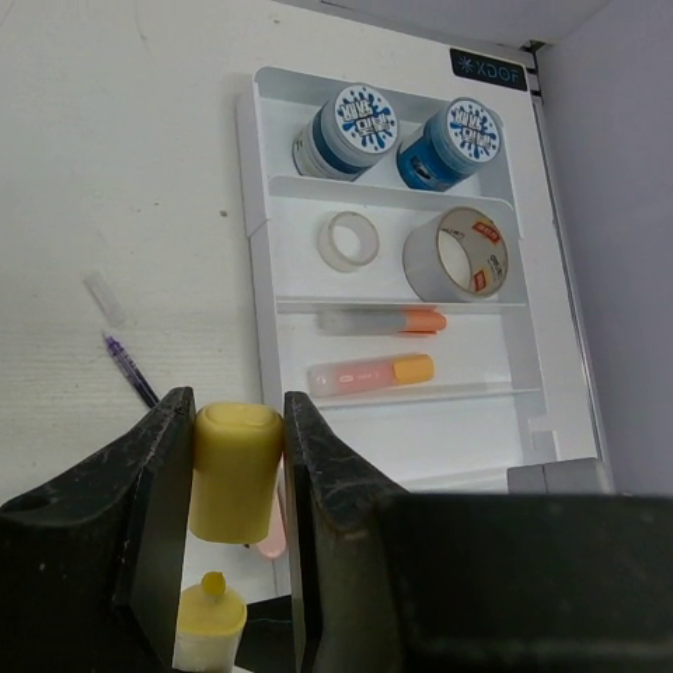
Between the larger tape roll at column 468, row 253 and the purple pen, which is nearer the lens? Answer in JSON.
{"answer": "purple pen"}
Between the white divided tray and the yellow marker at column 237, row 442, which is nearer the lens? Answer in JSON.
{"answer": "yellow marker"}
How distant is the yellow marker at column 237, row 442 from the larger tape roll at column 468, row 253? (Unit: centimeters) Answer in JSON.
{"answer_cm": 45.3}
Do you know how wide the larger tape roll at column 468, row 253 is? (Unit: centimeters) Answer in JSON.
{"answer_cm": 9.5}
